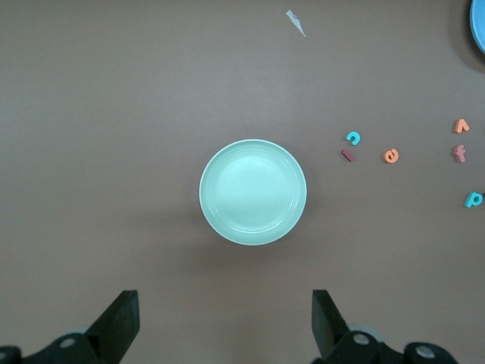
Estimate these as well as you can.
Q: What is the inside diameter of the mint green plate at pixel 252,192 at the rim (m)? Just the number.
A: 0.184
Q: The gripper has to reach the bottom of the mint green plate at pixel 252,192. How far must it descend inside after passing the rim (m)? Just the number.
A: 0.019
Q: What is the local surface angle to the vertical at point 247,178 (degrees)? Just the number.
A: 89
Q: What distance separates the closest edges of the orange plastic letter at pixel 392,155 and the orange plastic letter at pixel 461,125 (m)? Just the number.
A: 0.115
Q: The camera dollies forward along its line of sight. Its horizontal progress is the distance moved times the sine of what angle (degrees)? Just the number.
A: 7
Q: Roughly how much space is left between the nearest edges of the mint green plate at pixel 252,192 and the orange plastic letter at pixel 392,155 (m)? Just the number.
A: 0.160
